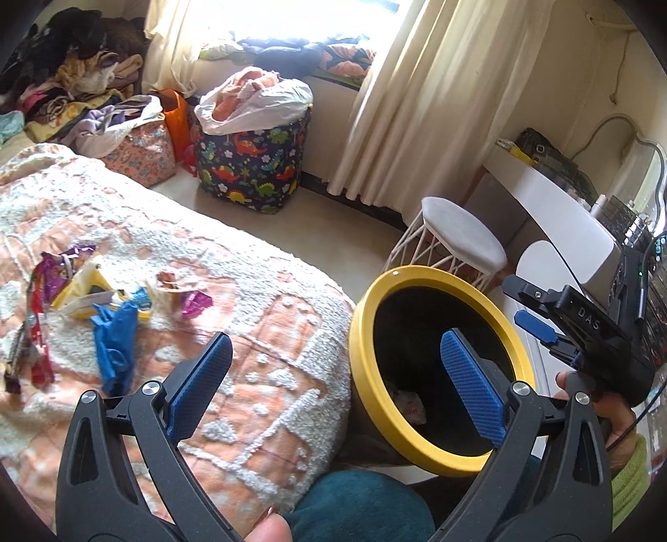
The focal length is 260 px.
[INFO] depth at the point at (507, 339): 29 cm.
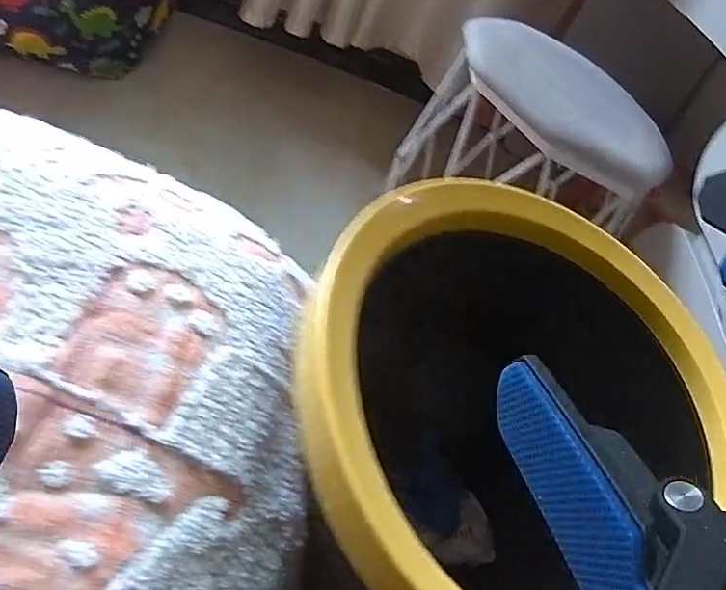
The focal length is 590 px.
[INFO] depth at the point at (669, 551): 7 cm.
